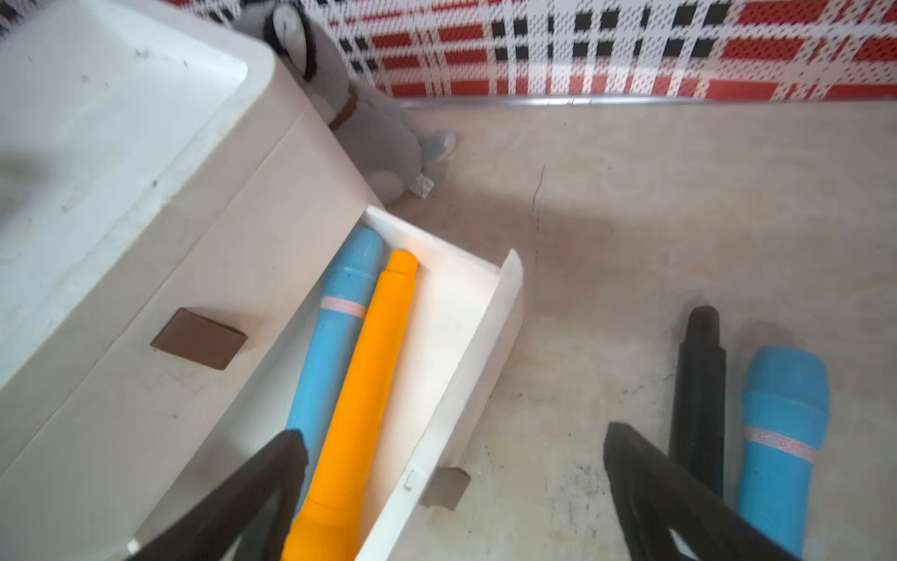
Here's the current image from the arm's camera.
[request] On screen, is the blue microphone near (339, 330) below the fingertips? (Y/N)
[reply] N
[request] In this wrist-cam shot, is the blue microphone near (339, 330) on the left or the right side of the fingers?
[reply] left
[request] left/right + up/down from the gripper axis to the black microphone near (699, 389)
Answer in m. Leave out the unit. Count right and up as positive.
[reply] (0.196, -0.098)
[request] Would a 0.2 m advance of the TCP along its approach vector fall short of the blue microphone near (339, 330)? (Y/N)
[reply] N
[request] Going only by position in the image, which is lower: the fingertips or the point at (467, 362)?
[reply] the fingertips
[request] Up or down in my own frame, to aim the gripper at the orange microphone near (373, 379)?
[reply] down
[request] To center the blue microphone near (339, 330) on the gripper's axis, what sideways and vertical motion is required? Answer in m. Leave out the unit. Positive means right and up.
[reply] (-0.089, -0.057)
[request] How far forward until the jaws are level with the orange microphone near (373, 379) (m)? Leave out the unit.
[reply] 0.110
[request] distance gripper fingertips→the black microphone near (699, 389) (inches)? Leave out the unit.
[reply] 10.0
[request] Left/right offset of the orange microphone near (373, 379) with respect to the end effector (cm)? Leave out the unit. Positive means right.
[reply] -5.8
